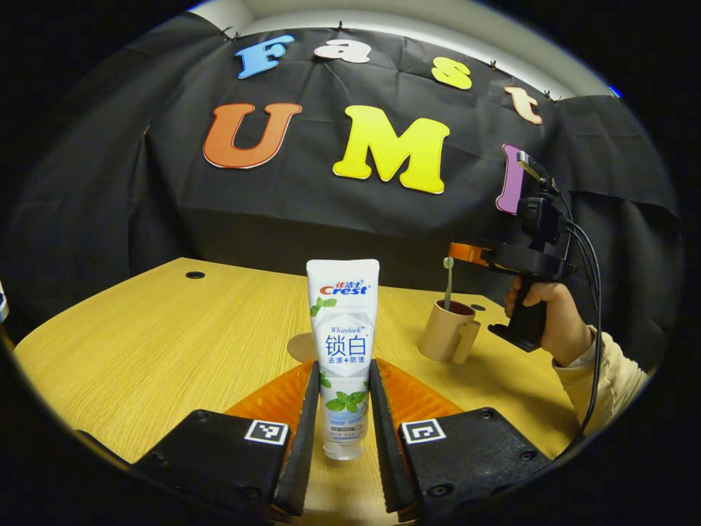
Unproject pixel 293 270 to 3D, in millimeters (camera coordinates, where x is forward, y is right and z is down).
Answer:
(662, -164, 25)

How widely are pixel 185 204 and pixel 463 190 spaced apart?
0.876m

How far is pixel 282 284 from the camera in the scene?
1.888ft

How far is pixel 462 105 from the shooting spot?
0.621m

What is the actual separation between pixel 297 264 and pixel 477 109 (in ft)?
3.102

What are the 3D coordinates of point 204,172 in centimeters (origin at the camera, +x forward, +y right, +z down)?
(54.1, -42.8, -30.8)

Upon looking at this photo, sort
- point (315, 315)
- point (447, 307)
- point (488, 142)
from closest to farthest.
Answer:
point (315, 315)
point (447, 307)
point (488, 142)

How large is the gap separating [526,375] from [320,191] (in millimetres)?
697

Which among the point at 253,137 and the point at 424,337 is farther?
the point at 253,137

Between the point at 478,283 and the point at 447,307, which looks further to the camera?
the point at 478,283

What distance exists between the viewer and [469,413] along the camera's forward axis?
2.53 inches

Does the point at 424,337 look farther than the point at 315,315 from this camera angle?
Yes

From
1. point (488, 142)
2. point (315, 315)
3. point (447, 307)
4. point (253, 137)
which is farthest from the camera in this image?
point (488, 142)

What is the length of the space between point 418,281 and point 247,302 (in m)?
0.523

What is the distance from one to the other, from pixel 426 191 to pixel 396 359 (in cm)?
56.2

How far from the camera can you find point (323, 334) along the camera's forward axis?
0.396 feet

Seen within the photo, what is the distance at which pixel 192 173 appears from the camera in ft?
1.746

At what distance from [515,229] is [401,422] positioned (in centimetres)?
88.9

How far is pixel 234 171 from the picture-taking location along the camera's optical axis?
562 mm

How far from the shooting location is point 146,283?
376mm

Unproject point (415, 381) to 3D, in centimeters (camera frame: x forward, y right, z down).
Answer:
(10.7, 3.6, 7.2)

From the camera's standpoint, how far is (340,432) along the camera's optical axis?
0.114 meters

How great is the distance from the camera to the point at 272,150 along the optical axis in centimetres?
57.2
